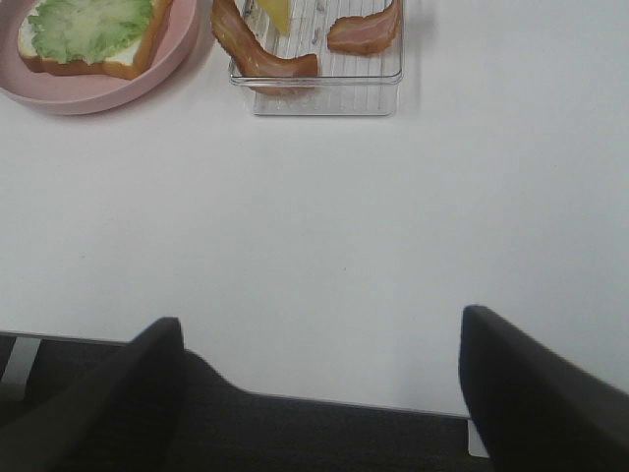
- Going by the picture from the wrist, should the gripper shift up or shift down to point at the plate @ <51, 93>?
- Up.
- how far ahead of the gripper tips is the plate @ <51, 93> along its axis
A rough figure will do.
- 36 centimetres.
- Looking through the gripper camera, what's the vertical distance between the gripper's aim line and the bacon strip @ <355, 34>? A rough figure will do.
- 7 centimetres up.
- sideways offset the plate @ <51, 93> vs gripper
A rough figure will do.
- 23 centimetres left.
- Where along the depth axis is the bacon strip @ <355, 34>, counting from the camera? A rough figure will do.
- 42 centimetres.
